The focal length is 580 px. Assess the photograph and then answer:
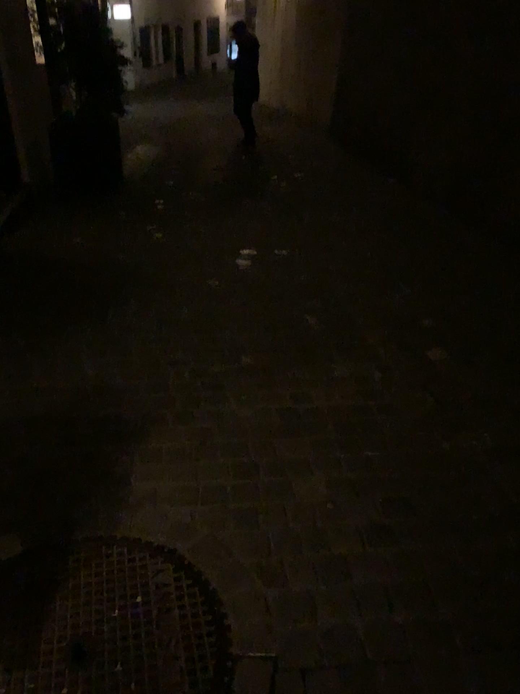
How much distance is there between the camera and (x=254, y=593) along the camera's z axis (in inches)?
60.7

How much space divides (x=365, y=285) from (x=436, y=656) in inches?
96.7

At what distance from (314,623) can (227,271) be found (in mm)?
2559

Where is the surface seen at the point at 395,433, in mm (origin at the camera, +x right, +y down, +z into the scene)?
(521, 359, 2195)

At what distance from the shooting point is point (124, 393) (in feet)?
7.79

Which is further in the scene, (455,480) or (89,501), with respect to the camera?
(455,480)

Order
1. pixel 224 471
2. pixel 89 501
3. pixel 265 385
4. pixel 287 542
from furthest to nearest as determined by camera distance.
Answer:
1. pixel 265 385
2. pixel 224 471
3. pixel 89 501
4. pixel 287 542

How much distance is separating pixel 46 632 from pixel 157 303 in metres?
2.00

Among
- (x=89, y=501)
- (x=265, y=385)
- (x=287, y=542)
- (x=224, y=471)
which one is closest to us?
(x=287, y=542)

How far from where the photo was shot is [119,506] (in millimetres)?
1806

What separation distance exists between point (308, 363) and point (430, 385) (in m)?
0.55

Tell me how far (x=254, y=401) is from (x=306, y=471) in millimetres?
464

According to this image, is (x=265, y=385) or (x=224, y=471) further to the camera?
(x=265, y=385)

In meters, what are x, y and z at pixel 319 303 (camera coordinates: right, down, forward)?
(0.35, -0.20, 3.29)

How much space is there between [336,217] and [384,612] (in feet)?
12.1

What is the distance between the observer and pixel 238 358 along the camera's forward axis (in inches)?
105

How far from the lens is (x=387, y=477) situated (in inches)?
77.7

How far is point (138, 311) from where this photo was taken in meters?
3.09

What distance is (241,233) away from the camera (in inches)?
174

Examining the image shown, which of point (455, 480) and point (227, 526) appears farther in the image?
point (455, 480)

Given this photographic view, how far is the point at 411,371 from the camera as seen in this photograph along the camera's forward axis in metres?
2.62

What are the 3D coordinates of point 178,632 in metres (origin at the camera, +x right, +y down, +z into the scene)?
(-0.20, 0.73, 1.44)

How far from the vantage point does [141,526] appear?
5.71 ft
